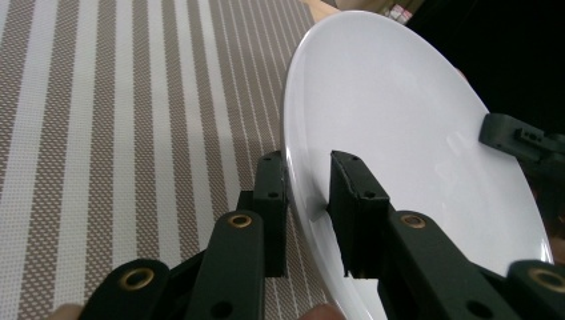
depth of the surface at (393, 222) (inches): 2.7
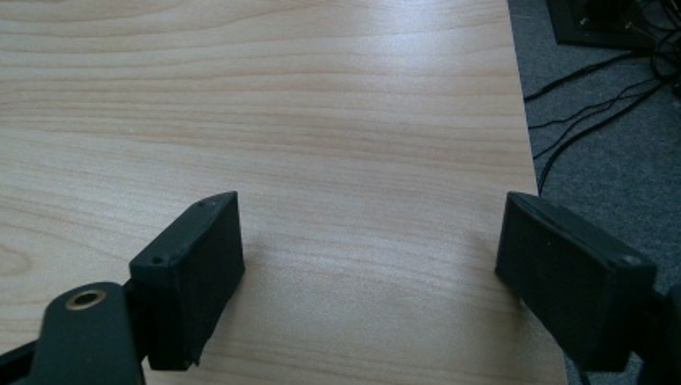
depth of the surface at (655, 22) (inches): 47.9
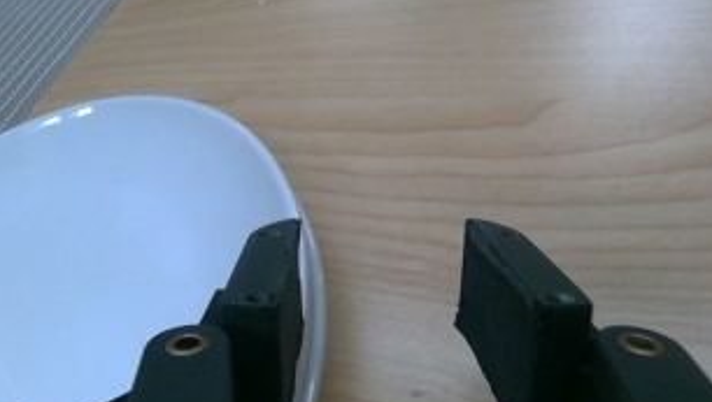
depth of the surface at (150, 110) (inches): 7.8
